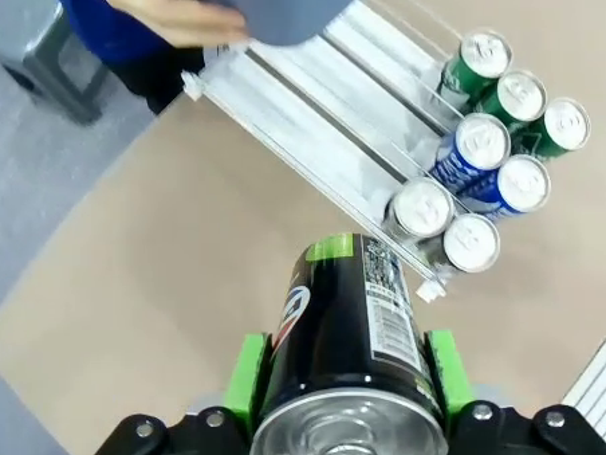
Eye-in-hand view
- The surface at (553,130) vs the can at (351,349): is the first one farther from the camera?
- Yes.
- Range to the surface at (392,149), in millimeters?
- ~541 mm.
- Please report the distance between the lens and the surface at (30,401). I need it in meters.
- ~0.524 m.
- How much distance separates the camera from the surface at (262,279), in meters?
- ~0.536 m.
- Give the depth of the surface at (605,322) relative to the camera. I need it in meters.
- ~0.522 m.
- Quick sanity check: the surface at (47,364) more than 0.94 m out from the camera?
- No.
